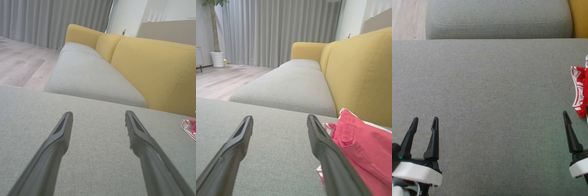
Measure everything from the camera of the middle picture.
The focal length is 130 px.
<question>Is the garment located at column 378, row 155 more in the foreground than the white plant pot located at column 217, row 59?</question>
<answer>Yep</answer>
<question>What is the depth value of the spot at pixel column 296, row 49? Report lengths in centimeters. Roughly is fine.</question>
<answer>283cm</answer>
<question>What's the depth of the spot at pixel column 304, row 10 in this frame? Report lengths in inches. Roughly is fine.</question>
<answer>133in</answer>
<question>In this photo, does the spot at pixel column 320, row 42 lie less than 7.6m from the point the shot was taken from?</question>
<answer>Yep</answer>
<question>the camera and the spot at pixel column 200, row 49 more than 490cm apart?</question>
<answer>Nope</answer>
